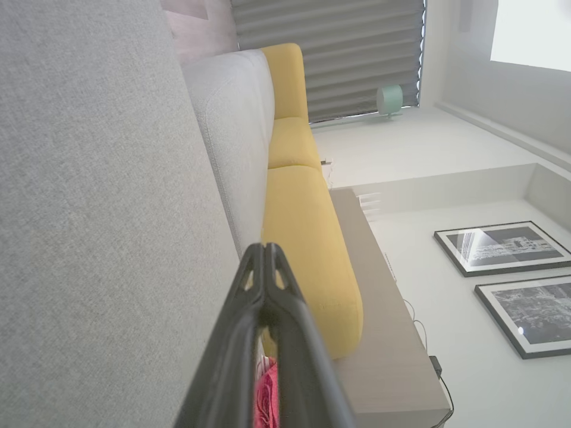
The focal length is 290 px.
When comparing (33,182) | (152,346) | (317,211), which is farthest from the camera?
(317,211)

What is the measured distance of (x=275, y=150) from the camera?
1.95 meters

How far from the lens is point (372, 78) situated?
11.387 ft

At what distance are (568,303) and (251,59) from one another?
2.11 metres

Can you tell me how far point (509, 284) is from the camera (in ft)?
5.57

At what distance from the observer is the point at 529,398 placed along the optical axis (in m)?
1.22

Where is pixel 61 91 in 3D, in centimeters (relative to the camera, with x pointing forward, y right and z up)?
(16.9, -14.4, 7.9)

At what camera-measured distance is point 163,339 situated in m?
0.26

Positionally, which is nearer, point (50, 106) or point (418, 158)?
point (50, 106)

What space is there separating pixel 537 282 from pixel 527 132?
1455 mm

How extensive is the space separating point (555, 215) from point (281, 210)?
2.00 m

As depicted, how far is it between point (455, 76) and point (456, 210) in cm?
187.8

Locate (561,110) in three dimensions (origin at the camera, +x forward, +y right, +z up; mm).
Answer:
(2149, 2013, 752)

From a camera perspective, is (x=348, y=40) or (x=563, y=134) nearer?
(x=563, y=134)

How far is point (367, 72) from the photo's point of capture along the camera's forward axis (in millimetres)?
3439

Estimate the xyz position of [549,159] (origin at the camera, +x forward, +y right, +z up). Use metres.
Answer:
(2.145, 1.899, 0.392)

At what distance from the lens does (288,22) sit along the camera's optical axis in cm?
313.0

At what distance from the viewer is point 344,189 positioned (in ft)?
6.82

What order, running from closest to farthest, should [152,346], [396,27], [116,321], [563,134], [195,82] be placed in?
[116,321], [152,346], [195,82], [563,134], [396,27]

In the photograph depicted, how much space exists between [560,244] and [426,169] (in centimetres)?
92.0

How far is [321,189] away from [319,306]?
726mm

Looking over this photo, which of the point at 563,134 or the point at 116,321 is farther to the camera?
the point at 563,134

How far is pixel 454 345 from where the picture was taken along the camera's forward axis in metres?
1.45
